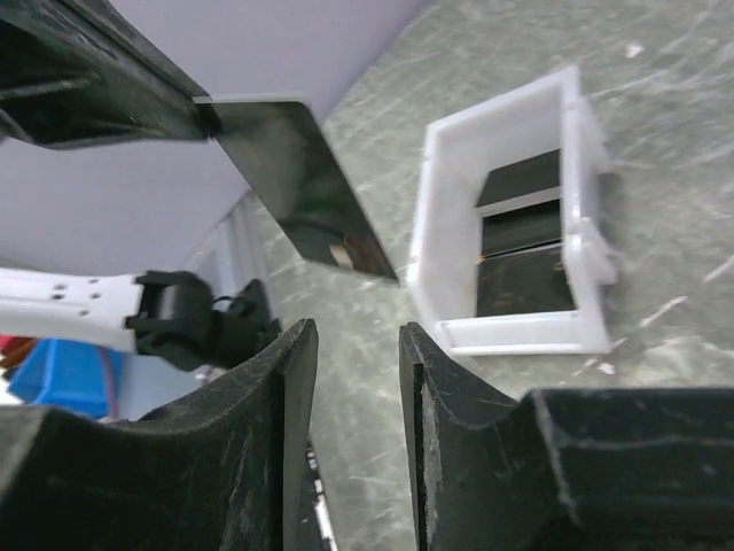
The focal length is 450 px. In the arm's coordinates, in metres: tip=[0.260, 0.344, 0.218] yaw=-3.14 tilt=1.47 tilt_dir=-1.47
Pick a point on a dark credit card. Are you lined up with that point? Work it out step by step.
Dark credit card: pixel (273, 140)
Spot straight below the gripper: (585, 428)
Offset right in the image ≈ -0.002 m
Offset up in the image ≈ 0.051 m
Image right, in the arm's axes = (cos(yaw), sin(yaw)) = (cos(-3.14), sin(-3.14)) = (-1.000, -0.002)
Image up, in the arm's axes = (-sin(yaw), cos(yaw)) = (0.002, -1.000)
Move = offset right · image right + offset up · image up = -0.002 · (-1.000, -0.002) + 0.051 · (0.002, -1.000) = (0.002, -0.051) m
New position = tip + move = (0.260, 0.344) + (0.002, -0.051) = (0.262, 0.293) m
Length of the move = √(0.002² + (-0.051)²) = 0.051 m
Lined up (within 0.02 m)? 0.051 ≥ 0.02, so no
